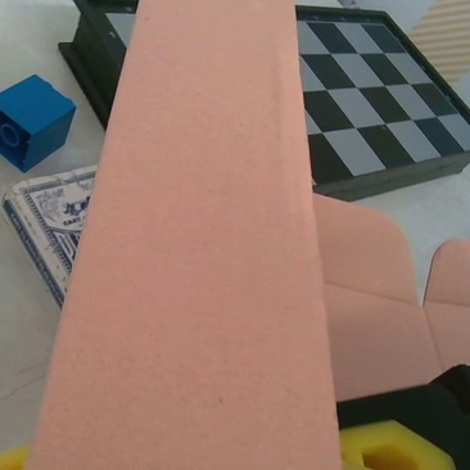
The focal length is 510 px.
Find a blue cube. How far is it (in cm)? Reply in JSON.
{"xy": [31, 114], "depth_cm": 27.4}
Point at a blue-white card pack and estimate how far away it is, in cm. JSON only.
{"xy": [45, 207], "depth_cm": 26.2}
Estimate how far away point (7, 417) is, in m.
0.222
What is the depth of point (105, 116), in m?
0.332
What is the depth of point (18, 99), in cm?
27.6
